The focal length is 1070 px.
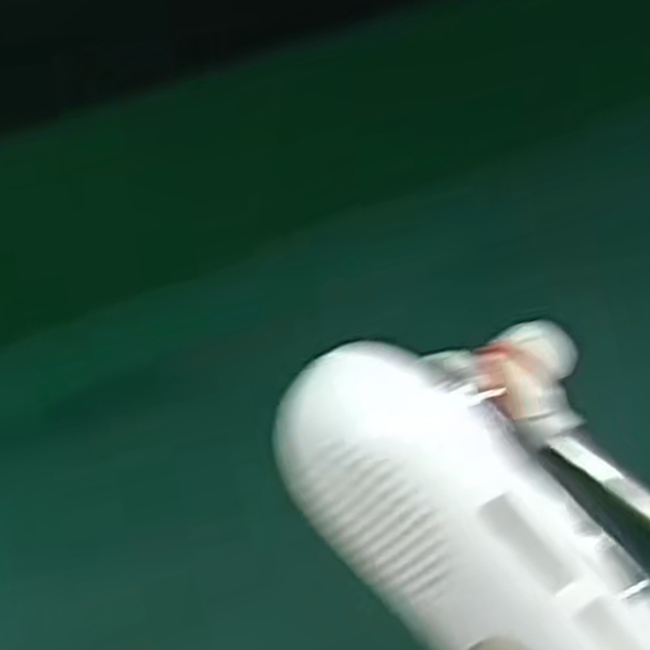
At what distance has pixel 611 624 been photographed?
205 millimetres

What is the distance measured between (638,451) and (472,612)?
353mm

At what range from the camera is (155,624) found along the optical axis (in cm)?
44.0

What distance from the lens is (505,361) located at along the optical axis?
41.9cm

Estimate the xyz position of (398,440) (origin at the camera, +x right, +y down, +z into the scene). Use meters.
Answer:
(0.015, 0.023, 0.216)

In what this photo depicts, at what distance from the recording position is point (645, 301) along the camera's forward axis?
1.800 ft

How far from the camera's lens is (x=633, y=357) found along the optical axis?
0.551 meters

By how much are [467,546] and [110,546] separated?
0.266m

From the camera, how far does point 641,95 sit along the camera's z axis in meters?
0.559

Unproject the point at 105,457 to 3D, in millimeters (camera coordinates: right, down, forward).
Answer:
(-90, 56, 451)

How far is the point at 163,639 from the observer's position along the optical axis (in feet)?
1.439

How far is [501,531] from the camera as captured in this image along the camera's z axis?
21.0cm

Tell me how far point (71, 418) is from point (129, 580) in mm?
71

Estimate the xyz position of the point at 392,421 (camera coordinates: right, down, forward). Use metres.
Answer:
(0.014, 0.020, 0.217)

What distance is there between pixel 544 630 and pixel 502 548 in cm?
1.9

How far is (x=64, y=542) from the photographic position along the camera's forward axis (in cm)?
44.7

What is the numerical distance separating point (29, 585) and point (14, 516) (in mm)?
29
